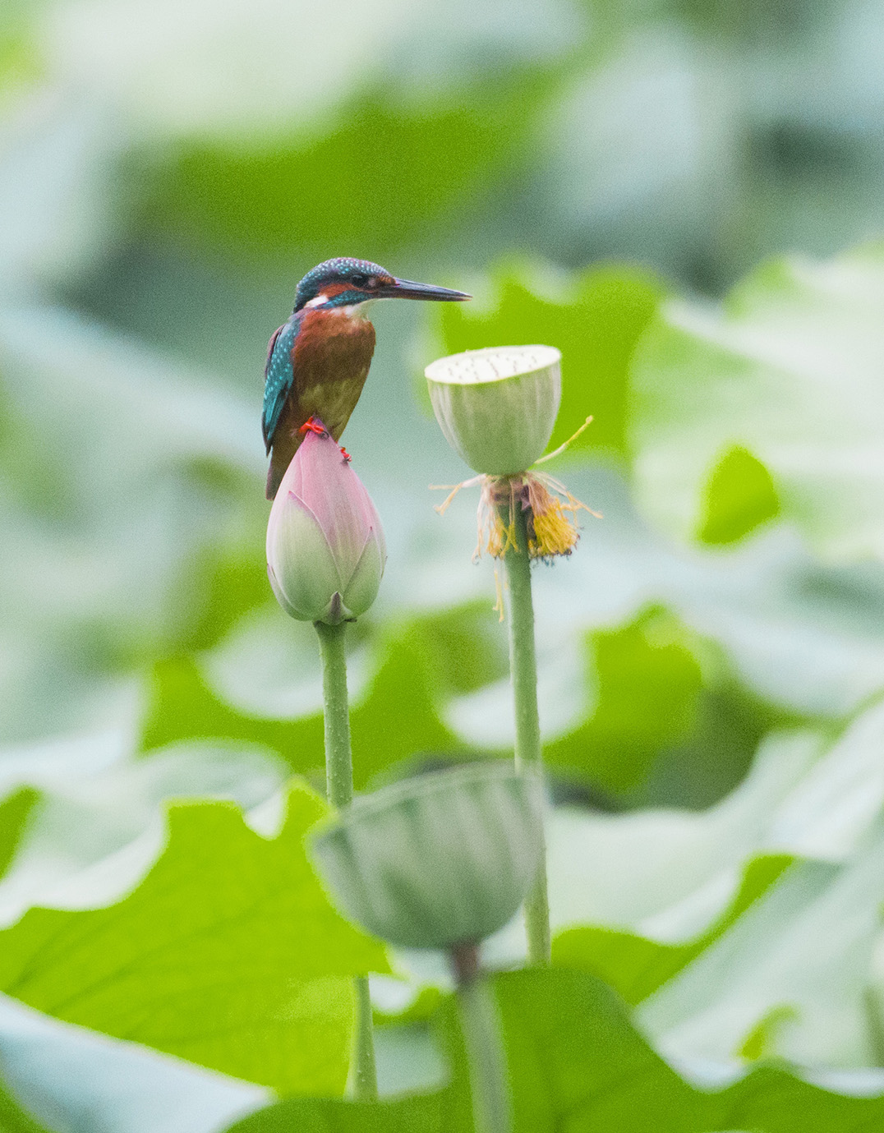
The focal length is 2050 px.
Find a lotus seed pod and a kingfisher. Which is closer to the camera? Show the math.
Lotus seed pod: at (435, 854), depth ~ 85.1 cm
Kingfisher: at (326, 352), depth ~ 103.8 cm
Depths: 85.1 < 103.8
Closer: lotus seed pod
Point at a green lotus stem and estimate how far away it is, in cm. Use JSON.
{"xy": [341, 799], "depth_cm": 100.4}
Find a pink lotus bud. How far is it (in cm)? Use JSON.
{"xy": [324, 536], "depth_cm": 97.8}
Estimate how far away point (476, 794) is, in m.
0.850
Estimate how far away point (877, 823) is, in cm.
133.0
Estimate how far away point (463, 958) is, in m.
0.873
